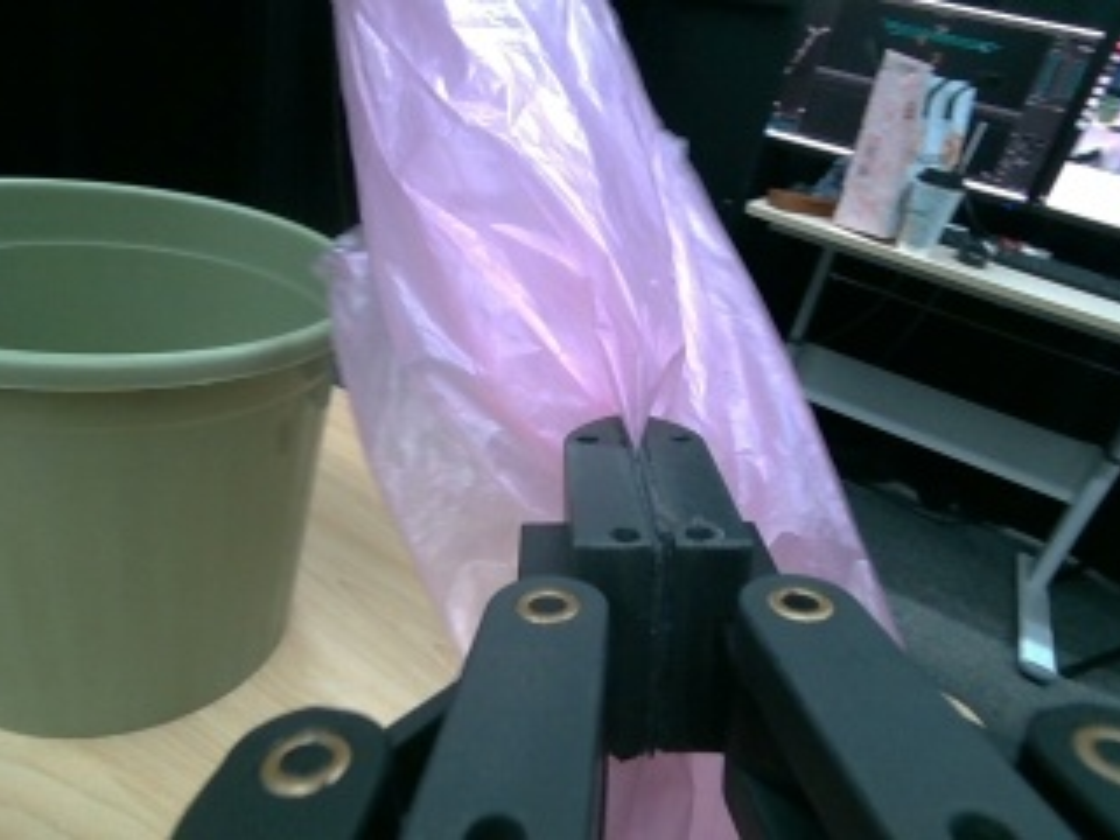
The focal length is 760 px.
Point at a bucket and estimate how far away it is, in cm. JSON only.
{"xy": [50, 456], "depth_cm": 25.4}
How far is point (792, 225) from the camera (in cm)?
148.8
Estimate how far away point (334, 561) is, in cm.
47.2
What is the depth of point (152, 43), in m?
1.343
